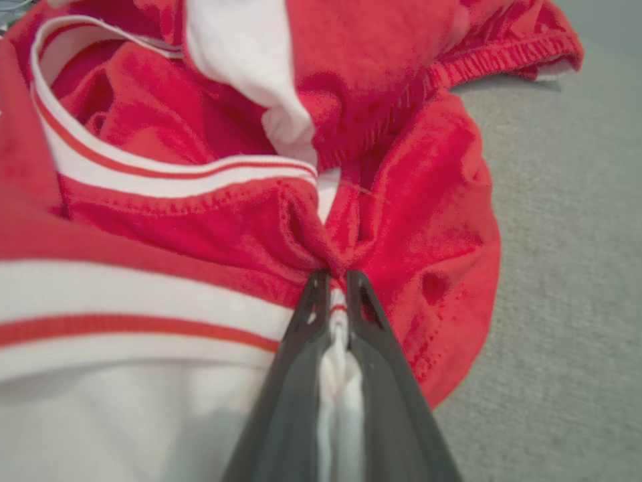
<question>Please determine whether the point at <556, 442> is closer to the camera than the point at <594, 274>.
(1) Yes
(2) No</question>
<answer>(1) Yes</answer>
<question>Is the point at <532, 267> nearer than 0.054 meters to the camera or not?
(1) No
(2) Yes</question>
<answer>(1) No</answer>
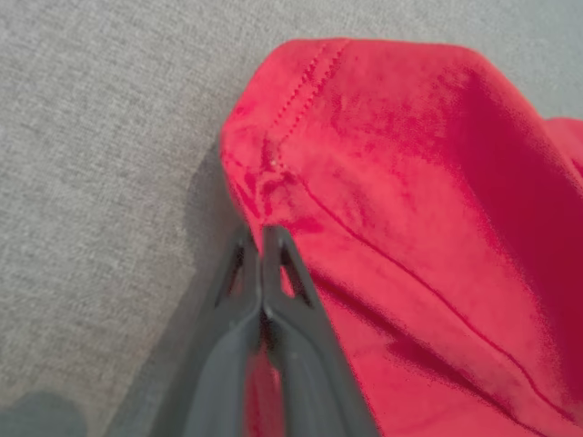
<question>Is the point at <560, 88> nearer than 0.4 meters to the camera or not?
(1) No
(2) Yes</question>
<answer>(2) Yes</answer>
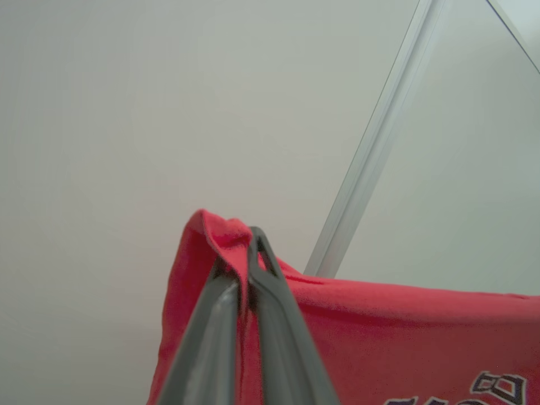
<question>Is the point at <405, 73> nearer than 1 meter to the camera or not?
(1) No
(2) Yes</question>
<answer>(2) Yes</answer>
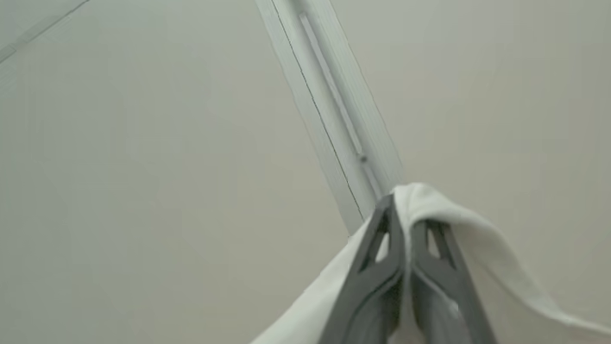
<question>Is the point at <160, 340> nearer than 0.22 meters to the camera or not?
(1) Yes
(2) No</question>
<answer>(2) No</answer>
